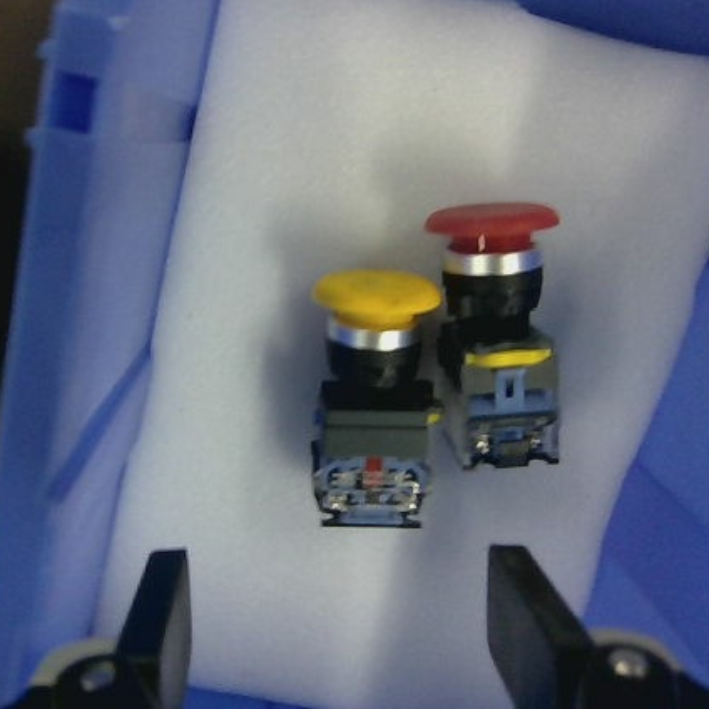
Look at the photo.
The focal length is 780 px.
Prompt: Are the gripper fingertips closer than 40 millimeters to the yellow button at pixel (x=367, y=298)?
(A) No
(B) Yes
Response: (A)

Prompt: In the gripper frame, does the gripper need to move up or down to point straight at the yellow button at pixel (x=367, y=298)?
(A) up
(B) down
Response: (A)

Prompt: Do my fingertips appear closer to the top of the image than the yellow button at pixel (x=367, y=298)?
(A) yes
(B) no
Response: (B)

